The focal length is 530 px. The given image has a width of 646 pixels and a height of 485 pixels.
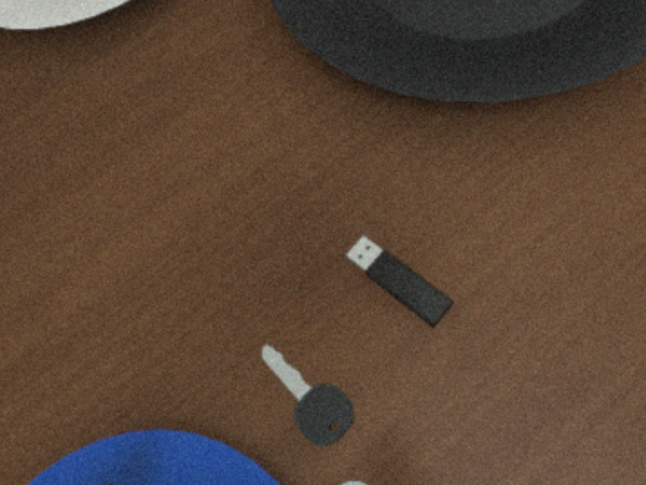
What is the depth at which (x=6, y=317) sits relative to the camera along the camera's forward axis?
0.882 feet

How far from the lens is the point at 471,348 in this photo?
0.695 feet

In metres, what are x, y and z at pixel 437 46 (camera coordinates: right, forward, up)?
(0.058, 0.264, 0.100)

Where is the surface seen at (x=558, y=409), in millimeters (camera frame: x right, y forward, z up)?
(92, 196, -65)

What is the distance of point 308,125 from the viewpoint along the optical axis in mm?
272

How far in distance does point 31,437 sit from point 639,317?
0.264m

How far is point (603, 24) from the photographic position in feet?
0.796

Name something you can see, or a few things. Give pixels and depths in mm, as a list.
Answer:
- plug [400,281]: 222 mm
- key [313,402]: 216 mm

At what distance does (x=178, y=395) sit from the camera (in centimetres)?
23.4

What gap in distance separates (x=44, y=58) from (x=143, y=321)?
0.186 m

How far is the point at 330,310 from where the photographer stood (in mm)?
232

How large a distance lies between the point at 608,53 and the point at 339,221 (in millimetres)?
144

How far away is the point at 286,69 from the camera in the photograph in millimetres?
289

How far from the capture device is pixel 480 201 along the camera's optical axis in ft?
0.771
